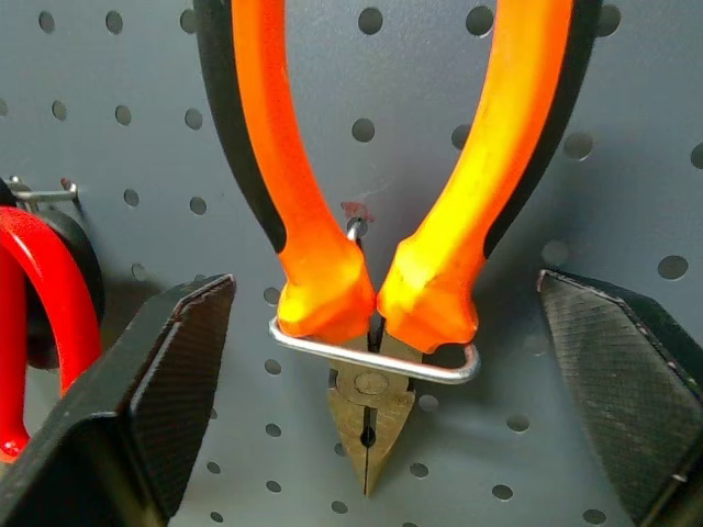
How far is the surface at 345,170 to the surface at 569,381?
About 0.075 meters.
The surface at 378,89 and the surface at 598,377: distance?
About 0.083 meters.
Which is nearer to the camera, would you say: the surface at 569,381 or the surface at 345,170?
The surface at 569,381.
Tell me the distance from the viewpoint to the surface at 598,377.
About 0.079 meters.
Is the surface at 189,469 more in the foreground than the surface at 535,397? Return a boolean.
True
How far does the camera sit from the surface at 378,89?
About 0.111 meters.
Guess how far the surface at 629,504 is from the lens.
About 0.070 meters.
